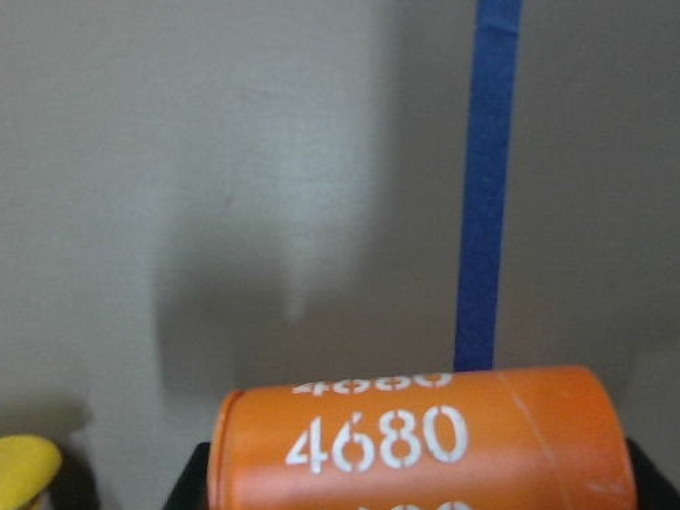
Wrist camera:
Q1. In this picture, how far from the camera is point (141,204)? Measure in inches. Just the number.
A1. 6.2

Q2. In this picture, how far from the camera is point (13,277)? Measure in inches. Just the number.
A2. 6.4

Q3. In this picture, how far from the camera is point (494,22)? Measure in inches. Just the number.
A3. 5.6

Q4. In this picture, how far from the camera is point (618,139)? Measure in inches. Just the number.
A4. 5.8

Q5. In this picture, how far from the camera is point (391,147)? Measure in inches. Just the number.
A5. 5.9

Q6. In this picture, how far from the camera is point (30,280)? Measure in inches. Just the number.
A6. 6.4

